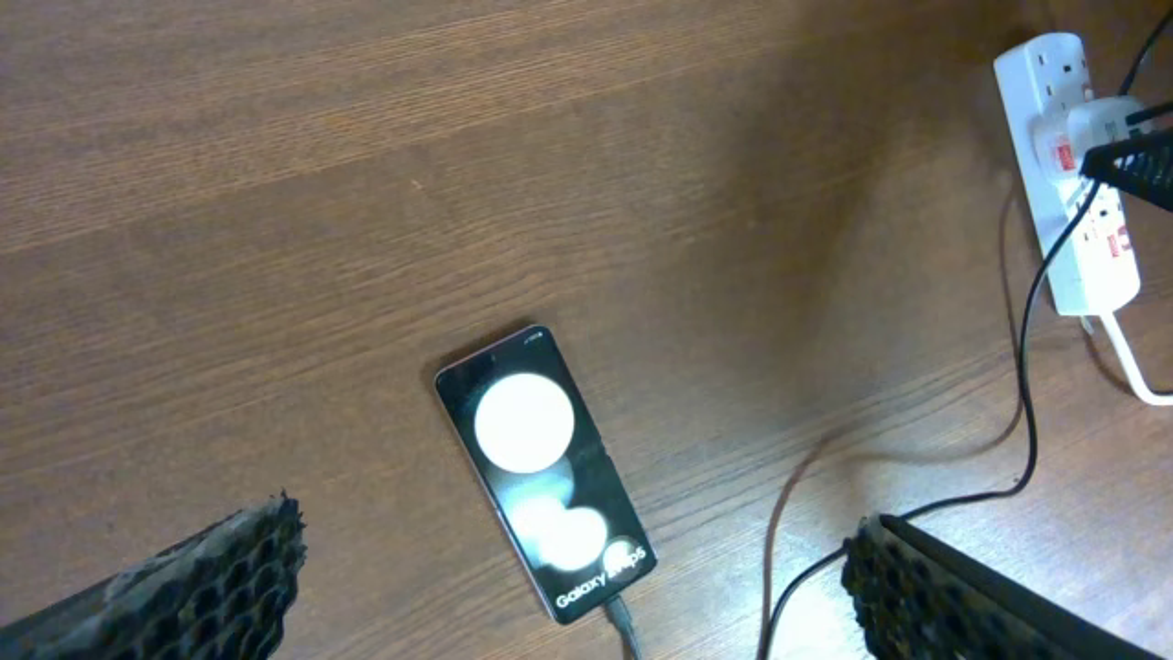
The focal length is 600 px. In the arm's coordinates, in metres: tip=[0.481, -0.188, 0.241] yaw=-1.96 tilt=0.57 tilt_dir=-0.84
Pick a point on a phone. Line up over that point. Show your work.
Phone: at (506, 391)
Spot straight below the gripper: (466, 414)
Gap right in the image ≈ 0.022 m
Gap up in the image ≈ 0.013 m
Image right, in the arm's axes = (cos(yaw), sin(yaw)) = (cos(-1.96), sin(-1.96)) = (-0.379, -0.925)
Image up, in the arm's axes = (-sin(yaw), cos(yaw)) = (0.925, -0.379)
Move = gap right × image right + gap up × image up = 0.022 × (-0.379, -0.925) + 0.013 × (0.925, -0.379) = (0.004, -0.025) m
Target = tip + move = (0.481, -0.188) + (0.004, -0.025) = (0.485, -0.213) m
Length of the move = √(0.004² + (-0.025)²) = 0.025 m
Lined up before moving (within 0.02 m)? 0.025 ≥ 0.02, so no
